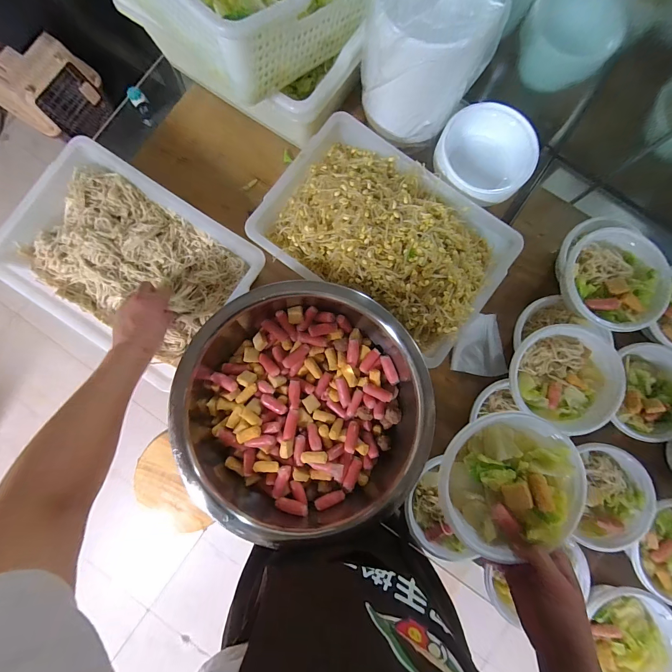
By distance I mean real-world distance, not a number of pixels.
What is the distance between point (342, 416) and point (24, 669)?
1.382 ft

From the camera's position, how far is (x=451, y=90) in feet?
1.618

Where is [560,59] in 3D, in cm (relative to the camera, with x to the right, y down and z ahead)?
(41.1, -50.7, 58.8)

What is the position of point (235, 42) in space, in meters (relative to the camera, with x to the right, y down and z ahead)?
(-0.122, -0.358, 0.390)

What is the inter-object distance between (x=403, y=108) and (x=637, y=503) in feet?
2.482

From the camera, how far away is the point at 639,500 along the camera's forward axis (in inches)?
20.75

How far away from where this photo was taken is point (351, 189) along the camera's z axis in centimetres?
51.6

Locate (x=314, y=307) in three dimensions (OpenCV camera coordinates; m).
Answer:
(-0.036, -0.047, 0.529)

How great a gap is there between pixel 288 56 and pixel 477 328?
0.521m

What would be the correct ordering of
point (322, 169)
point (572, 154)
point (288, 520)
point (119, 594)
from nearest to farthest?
1. point (288, 520)
2. point (322, 169)
3. point (572, 154)
4. point (119, 594)

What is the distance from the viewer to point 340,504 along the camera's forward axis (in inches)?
20.59

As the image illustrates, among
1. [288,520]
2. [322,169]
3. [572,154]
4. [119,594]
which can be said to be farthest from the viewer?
[119,594]

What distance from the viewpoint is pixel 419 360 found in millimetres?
492

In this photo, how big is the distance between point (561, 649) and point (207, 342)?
1.752ft

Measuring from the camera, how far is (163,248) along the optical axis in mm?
552

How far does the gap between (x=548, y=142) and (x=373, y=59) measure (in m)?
0.414

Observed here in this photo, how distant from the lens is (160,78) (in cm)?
124.4

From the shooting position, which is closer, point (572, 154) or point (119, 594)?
point (572, 154)

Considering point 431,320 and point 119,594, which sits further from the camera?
point 119,594

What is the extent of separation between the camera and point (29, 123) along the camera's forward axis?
117.0cm

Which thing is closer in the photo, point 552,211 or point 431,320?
point 431,320

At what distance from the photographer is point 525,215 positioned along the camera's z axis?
0.633 m

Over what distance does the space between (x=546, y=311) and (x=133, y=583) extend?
1.646 meters
